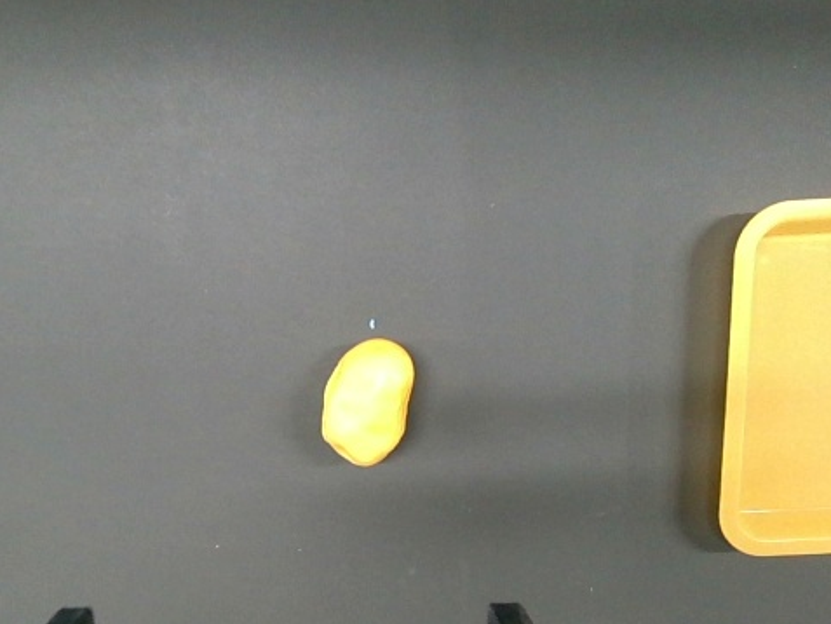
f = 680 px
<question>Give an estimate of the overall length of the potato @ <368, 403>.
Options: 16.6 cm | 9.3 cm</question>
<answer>9.3 cm</answer>
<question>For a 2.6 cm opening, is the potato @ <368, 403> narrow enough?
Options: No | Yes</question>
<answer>No</answer>
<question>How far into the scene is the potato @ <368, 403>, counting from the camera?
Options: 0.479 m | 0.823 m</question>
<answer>0.479 m</answer>
